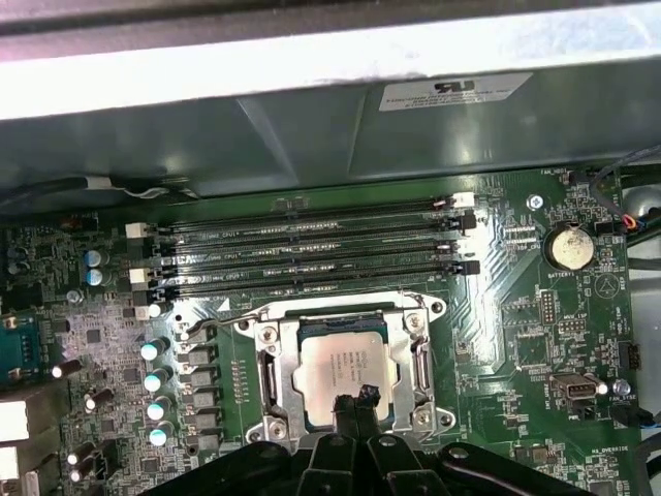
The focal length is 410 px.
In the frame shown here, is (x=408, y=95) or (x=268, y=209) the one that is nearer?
(x=408, y=95)

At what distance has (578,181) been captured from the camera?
200mm

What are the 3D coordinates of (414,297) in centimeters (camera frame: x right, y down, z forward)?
(4.1, 2.1, 19.7)

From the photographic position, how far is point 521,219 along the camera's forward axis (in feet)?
0.66

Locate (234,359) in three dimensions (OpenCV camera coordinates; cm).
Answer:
(-4.7, 5.2, 20.3)

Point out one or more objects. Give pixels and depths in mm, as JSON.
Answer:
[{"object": "cpu", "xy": [341, 361], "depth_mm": 194}, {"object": "motherboard", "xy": [495, 342], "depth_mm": 202}, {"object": "coin battery", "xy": [567, 244], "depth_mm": 195}]

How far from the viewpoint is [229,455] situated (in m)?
0.10

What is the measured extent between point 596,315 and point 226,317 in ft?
0.60

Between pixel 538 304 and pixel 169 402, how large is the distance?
190 millimetres

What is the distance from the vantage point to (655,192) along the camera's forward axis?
0.21 m

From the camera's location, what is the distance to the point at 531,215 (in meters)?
0.20

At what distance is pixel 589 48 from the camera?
51 mm

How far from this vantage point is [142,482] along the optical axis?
8.05 inches

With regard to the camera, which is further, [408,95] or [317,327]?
[317,327]

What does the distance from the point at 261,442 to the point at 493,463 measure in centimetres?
6.0

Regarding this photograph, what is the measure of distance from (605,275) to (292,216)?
0.16m

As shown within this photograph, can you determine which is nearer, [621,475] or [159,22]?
[159,22]

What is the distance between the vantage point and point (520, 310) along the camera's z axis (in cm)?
20.2
